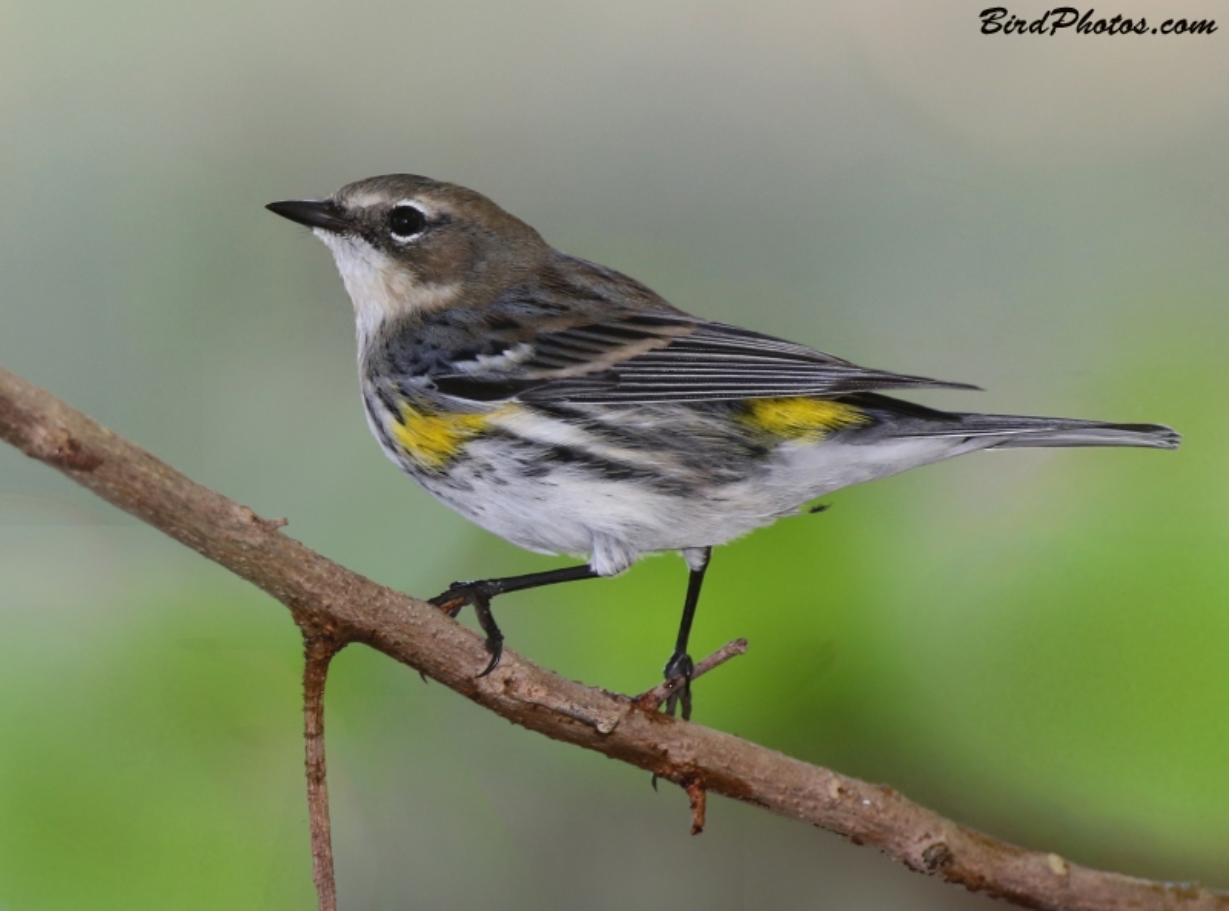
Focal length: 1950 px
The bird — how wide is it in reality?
5.9 cm
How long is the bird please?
13.2 cm
